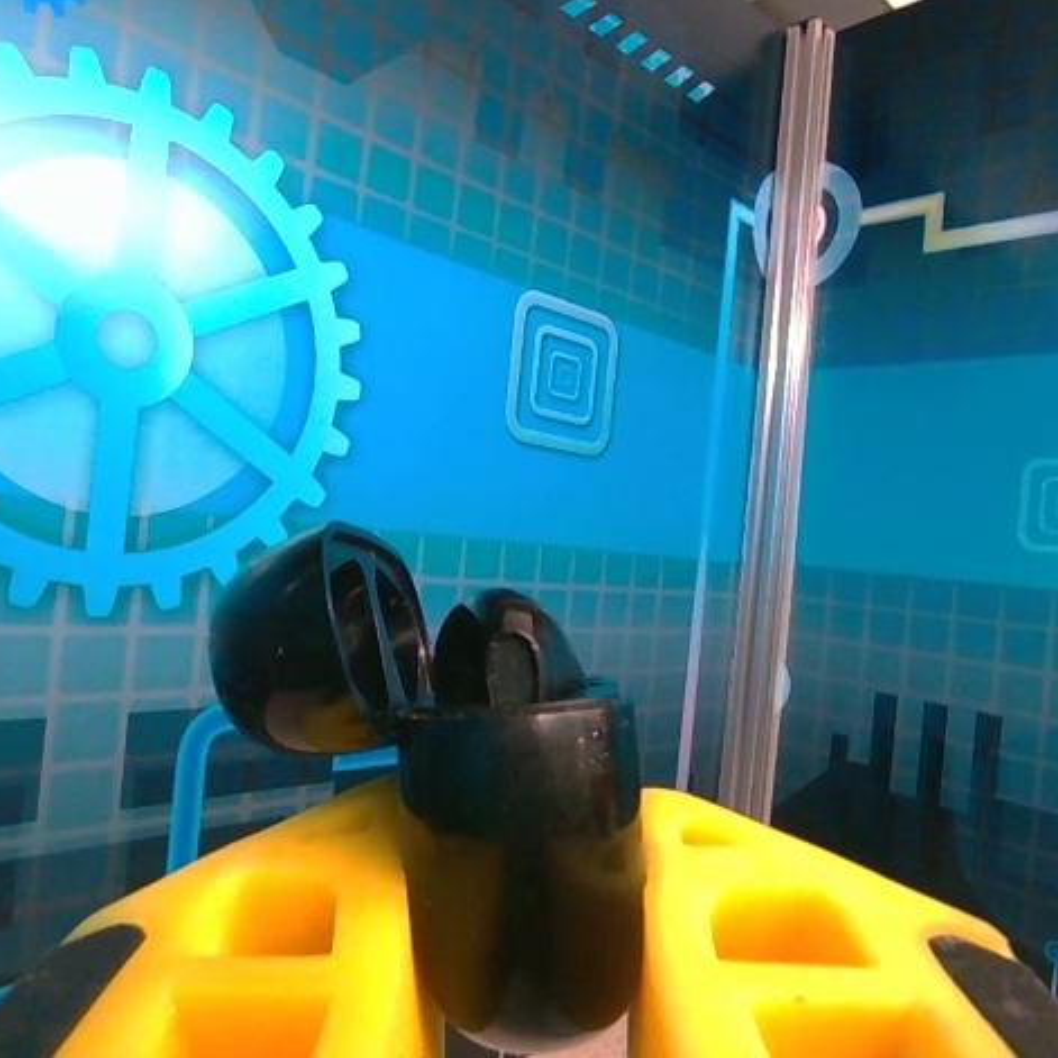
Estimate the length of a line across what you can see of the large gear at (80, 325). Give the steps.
Actual size ≈ 27.6 cm
Endpoints: (80, 48), (80, 589)
Size in the image = 589 − 48 = 541 px
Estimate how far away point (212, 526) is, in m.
0.498
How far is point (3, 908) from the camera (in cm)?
43.0
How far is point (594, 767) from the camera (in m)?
0.066
